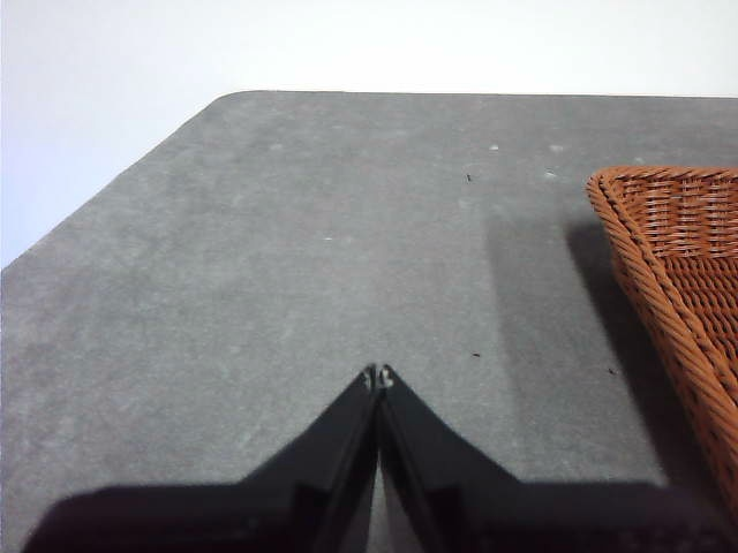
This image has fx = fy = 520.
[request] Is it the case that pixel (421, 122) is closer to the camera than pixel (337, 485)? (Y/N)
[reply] N
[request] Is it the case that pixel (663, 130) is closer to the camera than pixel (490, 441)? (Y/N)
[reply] N
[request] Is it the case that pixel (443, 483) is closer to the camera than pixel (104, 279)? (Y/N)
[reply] Y
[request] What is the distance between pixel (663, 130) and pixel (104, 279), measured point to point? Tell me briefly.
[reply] 0.581 m or so.
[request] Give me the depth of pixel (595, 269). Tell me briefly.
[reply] It's about 0.371 m away.
